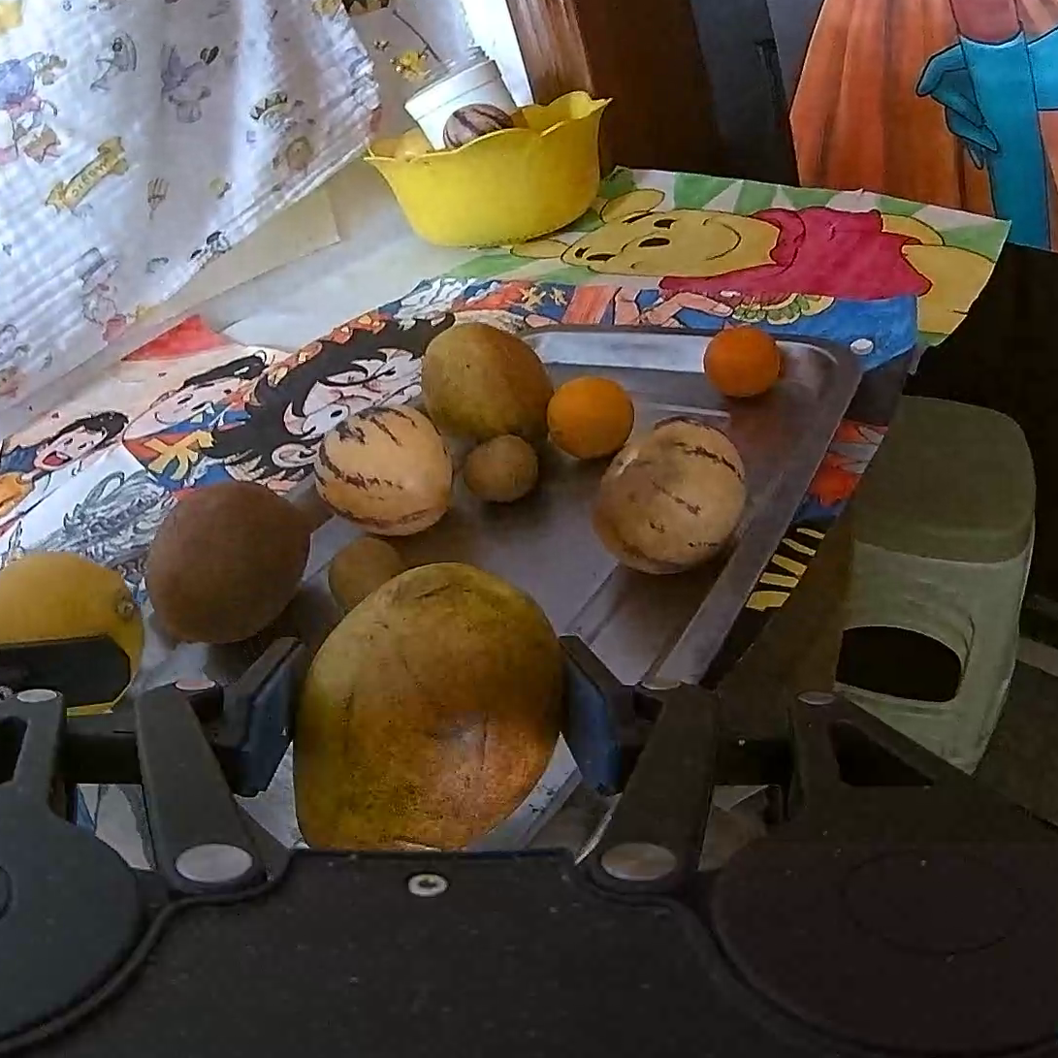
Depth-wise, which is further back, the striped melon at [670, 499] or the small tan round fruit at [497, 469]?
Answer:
The small tan round fruit.
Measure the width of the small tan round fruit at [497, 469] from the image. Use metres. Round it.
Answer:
0.03 meters.
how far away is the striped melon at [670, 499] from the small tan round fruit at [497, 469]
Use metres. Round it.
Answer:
0.09 meters.
